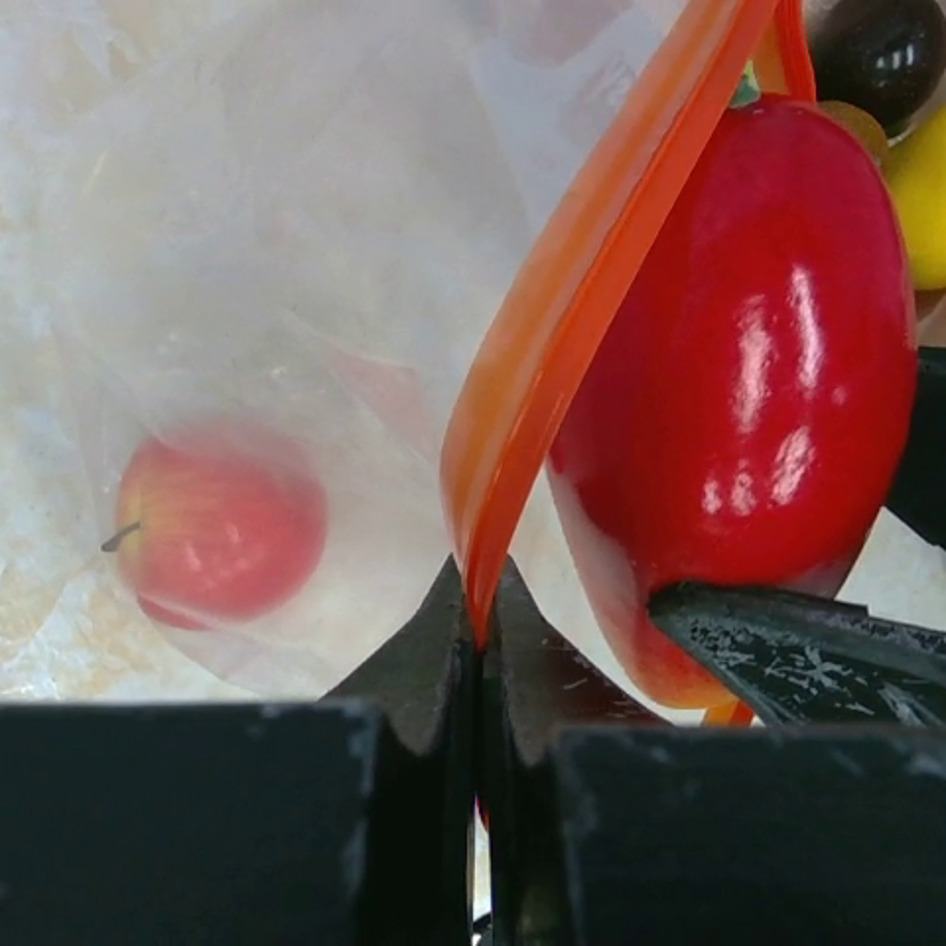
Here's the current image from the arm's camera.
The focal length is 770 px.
From this photo, how wide is the red apple at column 221, row 517 (centimetres)? Answer in JSON. Answer: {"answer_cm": 9}
The red apple at column 221, row 517 — depth (centimetres)? Answer in JSON. Answer: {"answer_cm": 32}
